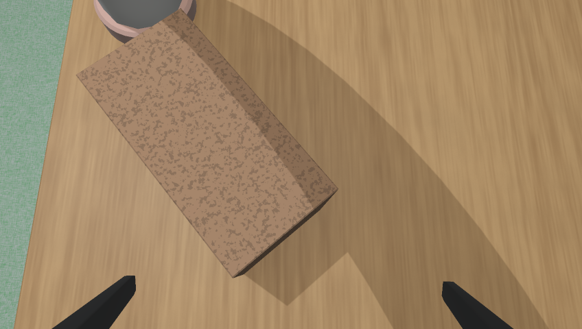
What's the camera depth reading for the box at 208,141?
0.234 meters
What's the camera depth reading for the surface at 158,272?
0.302 meters
What's the camera depth reading for the surface at 265,151?
0.234 meters
What's the camera depth reading for the surface at 87,146?
0.325 meters
What's the camera depth reading for the surface at 271,126?
0.239 meters
What's the camera depth reading for the surface at 414,41?
0.369 meters
Could you tell me how far apart the surface at 414,41 and the box at 208,141 really are?
0.244 meters
